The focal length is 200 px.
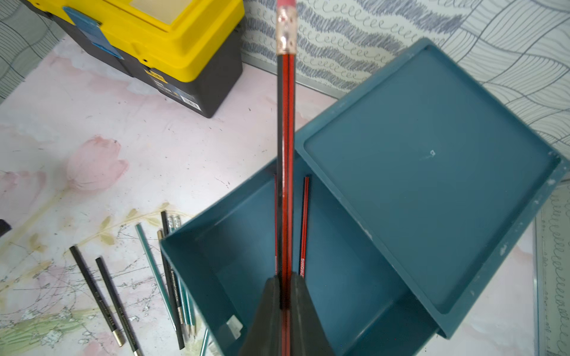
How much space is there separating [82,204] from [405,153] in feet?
1.704

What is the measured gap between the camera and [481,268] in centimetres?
15.6

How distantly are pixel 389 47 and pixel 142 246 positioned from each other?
0.557 m

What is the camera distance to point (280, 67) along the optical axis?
7.2cm

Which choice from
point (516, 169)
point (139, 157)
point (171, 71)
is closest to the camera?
point (516, 169)

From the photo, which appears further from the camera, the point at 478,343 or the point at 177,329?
the point at 478,343

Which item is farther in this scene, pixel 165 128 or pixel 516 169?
pixel 165 128

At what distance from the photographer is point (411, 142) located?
0.618 feet

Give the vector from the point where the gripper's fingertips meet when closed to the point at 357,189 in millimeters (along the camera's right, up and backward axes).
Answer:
(64, 38, -77)

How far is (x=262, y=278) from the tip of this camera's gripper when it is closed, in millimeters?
132

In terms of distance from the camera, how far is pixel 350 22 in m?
0.354

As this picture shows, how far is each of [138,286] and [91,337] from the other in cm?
8.6

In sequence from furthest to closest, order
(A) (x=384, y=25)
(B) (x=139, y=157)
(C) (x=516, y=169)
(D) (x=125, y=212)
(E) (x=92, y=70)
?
(E) (x=92, y=70)
(B) (x=139, y=157)
(D) (x=125, y=212)
(A) (x=384, y=25)
(C) (x=516, y=169)

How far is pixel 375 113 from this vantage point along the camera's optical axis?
0.641ft

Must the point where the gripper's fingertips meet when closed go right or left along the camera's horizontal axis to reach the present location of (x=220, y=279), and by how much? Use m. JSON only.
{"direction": "left", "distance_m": 0.067}

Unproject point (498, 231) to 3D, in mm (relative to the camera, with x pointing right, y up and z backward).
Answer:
(182, -46, -168)

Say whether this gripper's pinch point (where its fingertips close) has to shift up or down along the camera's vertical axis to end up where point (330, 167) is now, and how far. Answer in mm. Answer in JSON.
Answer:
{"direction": "up", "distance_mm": 56}

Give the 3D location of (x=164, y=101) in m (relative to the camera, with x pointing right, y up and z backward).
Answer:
(-0.259, 0.148, -0.438)

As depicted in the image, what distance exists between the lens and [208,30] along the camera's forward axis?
0.977 ft

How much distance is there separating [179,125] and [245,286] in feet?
1.137

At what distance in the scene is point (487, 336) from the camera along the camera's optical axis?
34.7 centimetres

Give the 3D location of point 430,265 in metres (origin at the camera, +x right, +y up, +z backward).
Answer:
(0.117, -0.067, -0.157)

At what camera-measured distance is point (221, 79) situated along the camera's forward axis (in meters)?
0.390

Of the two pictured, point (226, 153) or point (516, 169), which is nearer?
point (516, 169)

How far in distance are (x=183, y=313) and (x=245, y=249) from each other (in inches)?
8.14

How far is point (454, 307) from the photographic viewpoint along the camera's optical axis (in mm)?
146

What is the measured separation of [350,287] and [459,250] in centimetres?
10.3
